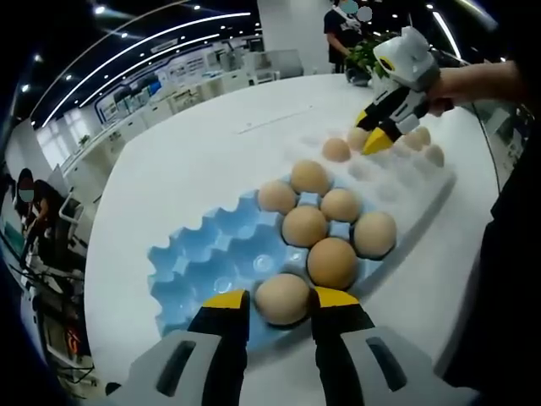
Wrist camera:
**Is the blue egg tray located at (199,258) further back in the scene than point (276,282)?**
yes

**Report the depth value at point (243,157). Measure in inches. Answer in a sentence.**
From the viewpoint of this photo, point (243,157) is 12.8 inches away.

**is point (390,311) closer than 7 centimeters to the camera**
no

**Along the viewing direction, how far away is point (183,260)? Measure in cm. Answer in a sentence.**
The estimated depth of point (183,260) from the camera is 15.2 centimeters.

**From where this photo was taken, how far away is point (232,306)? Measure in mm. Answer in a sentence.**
The range from the camera to point (232,306) is 86 millimeters.

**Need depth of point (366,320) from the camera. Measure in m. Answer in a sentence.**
Along the camera's viewing axis, point (366,320) is 0.061 meters out.

